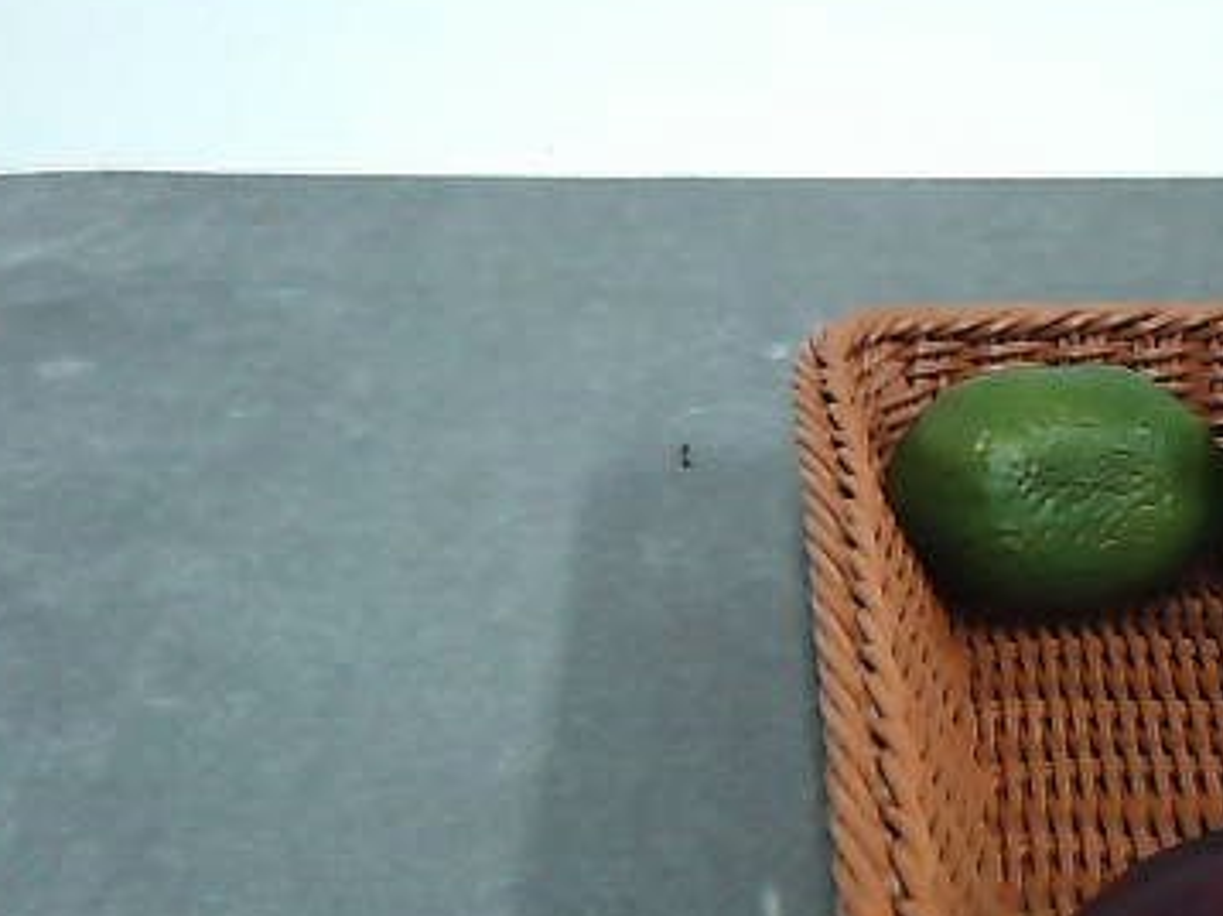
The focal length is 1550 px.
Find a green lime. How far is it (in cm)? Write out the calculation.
Position in the image: (1050, 487)
Opposite edges: (1059, 367), (1059, 610)
Span in pixels = 610 - 367 = 243 px
Physical span ≈ 5.6 cm
Depth = focal length × physical span / span in pixels = 1550 × 5.6 / 243 = 35.7 cm
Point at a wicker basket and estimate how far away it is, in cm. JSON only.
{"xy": [1002, 760], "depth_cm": 32.9}
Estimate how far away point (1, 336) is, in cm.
54.9
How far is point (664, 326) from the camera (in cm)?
56.7
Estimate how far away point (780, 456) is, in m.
0.477
